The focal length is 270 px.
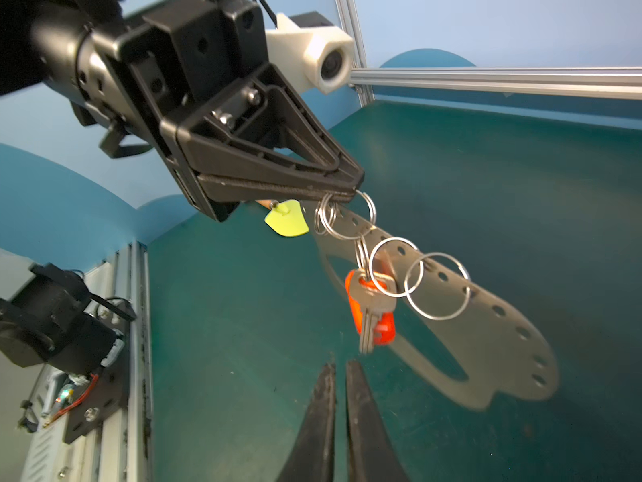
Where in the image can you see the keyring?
(374, 301)

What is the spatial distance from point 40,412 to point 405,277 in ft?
1.721

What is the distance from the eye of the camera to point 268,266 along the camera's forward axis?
0.442 meters

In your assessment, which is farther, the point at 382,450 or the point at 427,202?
the point at 427,202

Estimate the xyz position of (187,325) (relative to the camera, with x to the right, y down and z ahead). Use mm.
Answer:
(-192, 113, 417)

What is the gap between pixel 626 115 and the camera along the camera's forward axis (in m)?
0.361

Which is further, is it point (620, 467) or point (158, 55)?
point (620, 467)

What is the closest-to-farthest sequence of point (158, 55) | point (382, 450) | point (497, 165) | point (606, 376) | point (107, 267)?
point (382, 450) < point (158, 55) < point (606, 376) < point (497, 165) < point (107, 267)

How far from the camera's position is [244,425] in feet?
0.951

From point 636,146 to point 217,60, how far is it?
1.744ft

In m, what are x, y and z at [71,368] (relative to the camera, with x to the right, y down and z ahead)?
(-0.315, 0.149, 0.378)

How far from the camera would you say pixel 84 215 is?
0.608m

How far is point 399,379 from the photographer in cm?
26.3

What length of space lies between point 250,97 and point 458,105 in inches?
23.83

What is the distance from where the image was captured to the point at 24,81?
0.513 feet

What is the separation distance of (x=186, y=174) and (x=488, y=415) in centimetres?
27.5

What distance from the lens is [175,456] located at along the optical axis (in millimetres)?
296

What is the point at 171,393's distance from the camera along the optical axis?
34.9 centimetres
